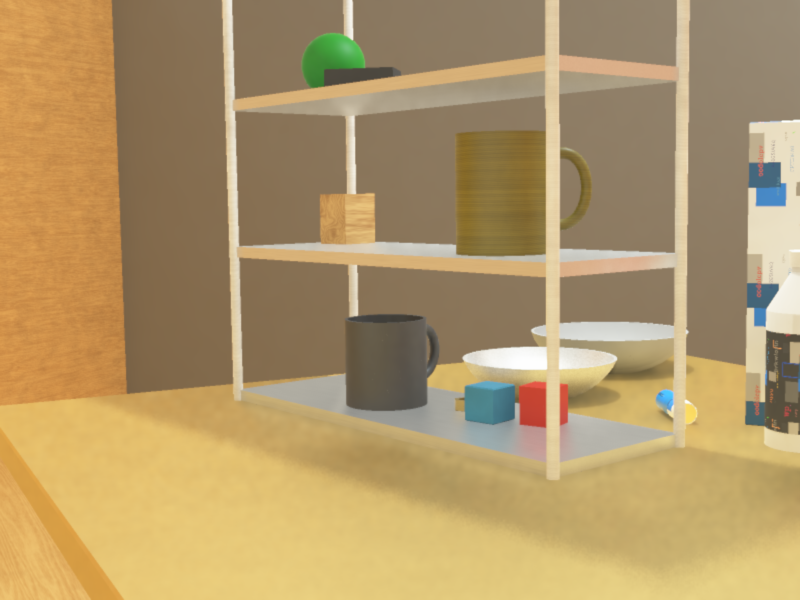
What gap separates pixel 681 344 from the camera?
3.081ft

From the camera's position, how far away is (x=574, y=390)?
115.0cm

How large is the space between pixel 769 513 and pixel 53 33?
4.707 meters

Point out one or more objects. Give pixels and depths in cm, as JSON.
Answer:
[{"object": "battery", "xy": [668, 405], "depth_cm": 106.3}, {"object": "mug", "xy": [388, 361], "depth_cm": 106.4}]

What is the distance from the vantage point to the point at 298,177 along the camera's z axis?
481.8 centimetres

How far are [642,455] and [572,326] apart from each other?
1.786 ft

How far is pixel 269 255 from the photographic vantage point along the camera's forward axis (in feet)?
3.722

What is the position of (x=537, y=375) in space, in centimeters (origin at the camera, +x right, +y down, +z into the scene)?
(13.9, 7.6, 112.3)

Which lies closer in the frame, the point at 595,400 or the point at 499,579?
the point at 499,579

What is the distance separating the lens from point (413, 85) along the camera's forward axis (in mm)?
944

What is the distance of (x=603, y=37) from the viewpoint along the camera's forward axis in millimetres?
4131

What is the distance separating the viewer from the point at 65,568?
318.3 centimetres

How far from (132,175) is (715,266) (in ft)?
9.020

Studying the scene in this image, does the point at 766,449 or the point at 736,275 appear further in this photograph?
the point at 736,275

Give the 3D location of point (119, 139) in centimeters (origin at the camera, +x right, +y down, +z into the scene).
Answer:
(-133.3, -76.3, 527.1)

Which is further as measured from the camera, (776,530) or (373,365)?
(373,365)

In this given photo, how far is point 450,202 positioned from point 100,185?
1.759m

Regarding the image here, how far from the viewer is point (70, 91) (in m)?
5.003
